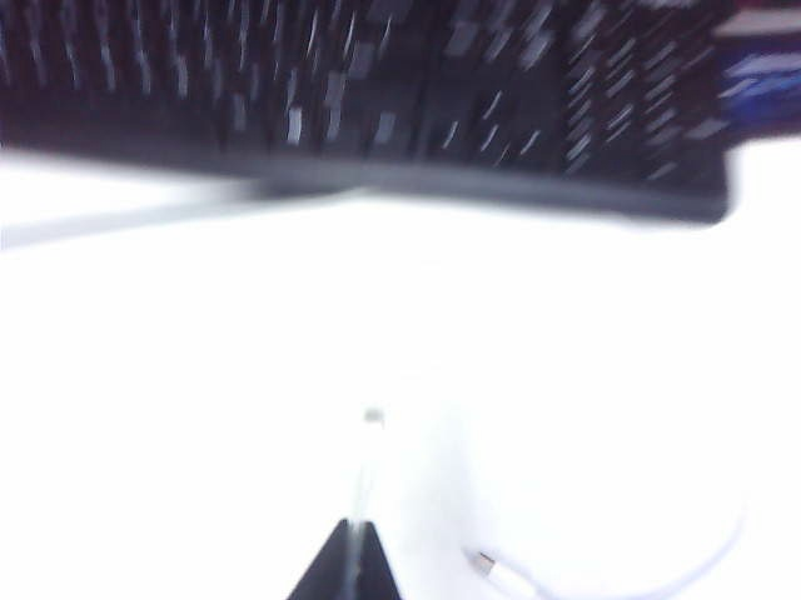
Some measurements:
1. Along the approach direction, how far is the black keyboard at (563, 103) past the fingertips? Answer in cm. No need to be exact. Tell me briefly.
The approach depth from the fingertips to the black keyboard at (563, 103) is about 23 centimeters.
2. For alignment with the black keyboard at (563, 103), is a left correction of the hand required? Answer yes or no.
no
